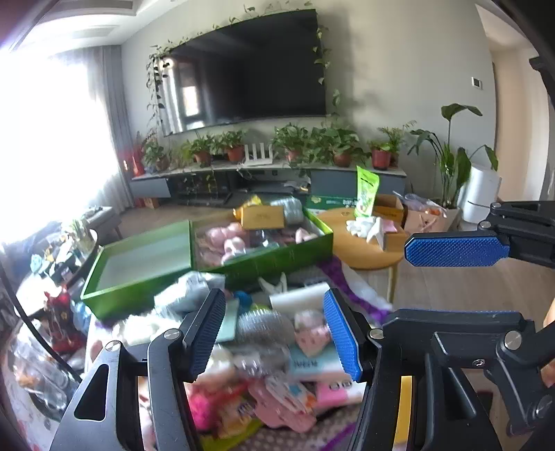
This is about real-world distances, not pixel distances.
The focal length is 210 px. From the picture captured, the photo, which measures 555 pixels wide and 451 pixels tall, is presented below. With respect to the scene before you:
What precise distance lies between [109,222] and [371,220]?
6.579 ft

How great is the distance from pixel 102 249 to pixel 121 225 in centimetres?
196.7

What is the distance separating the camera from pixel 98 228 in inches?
53.85

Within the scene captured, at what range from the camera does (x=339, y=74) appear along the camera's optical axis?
46.41 inches

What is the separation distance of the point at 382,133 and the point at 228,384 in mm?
1705

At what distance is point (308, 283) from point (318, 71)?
4.917 feet

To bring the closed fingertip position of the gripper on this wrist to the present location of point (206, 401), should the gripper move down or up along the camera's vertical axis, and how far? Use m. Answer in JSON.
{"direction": "down", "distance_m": 0.134}

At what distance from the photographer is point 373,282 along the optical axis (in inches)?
40.75

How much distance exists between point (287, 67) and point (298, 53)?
0.466 feet

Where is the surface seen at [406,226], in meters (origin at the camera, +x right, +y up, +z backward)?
(0.861, 0.069, -1.225)

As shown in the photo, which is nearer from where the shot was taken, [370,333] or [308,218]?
[370,333]

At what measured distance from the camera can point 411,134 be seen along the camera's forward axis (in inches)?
47.50

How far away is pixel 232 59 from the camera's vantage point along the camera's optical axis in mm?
1259

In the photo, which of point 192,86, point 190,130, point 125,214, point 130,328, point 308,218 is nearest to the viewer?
point 130,328

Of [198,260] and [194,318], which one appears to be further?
[198,260]

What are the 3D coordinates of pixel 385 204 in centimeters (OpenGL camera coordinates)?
(72.6, 21.6, -127.7)

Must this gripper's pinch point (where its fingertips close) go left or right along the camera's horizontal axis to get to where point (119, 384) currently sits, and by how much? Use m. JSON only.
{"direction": "left", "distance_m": 0.052}

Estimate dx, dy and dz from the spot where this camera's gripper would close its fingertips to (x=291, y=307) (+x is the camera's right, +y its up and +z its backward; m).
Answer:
(0.024, -0.072, -0.181)

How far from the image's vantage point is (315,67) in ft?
3.759

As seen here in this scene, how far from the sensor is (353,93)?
4.068 feet

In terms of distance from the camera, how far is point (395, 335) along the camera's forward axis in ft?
0.205

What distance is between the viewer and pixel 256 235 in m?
0.474

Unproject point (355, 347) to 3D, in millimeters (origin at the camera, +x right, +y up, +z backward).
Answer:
(30, -41, -69)

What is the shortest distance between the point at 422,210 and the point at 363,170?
761 millimetres

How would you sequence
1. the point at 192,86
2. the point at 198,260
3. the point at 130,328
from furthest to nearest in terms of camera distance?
the point at 192,86 > the point at 198,260 > the point at 130,328

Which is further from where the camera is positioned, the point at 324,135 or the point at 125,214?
the point at 125,214

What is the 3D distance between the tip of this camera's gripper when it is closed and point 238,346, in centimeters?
13.4
